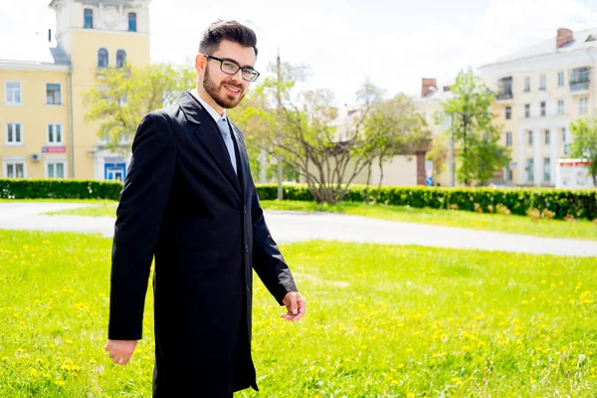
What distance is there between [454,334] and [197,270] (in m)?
4.19

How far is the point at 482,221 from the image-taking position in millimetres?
20359

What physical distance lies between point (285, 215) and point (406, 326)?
1642 centimetres

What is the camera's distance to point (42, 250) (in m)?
10.6

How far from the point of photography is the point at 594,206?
73.4 feet

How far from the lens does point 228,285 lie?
9.62 ft

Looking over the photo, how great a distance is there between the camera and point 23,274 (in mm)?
8469

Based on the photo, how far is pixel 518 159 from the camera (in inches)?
2581

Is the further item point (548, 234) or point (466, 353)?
point (548, 234)

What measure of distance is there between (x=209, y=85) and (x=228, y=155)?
31 centimetres

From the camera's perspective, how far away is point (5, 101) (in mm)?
47344

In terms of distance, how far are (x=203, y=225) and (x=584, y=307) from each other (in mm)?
6349

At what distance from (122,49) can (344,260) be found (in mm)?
42024

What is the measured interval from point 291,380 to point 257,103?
2379cm

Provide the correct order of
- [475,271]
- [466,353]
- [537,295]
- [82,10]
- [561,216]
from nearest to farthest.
[466,353]
[537,295]
[475,271]
[561,216]
[82,10]

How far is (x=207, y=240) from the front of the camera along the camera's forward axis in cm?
285

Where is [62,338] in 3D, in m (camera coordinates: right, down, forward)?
(-1.97, 1.16, 5.91)

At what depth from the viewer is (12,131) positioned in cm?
4766

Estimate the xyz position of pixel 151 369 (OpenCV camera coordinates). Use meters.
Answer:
(-1.07, 1.25, 5.20)

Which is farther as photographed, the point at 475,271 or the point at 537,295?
the point at 475,271

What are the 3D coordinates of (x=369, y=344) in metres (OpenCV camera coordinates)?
(0.61, 1.24, 6.06)

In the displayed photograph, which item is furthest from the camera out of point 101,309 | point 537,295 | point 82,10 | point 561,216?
point 82,10

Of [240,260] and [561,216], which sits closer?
[240,260]
